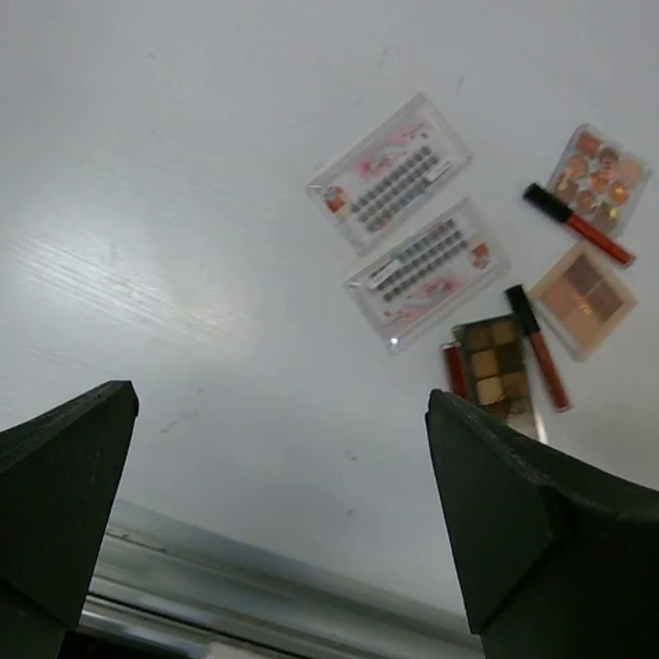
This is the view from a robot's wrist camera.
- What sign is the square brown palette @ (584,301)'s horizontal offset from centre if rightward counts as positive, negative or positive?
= positive
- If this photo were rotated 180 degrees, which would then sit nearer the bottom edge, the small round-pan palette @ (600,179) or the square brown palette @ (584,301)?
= the small round-pan palette
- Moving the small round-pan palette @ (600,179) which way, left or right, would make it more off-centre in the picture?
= right
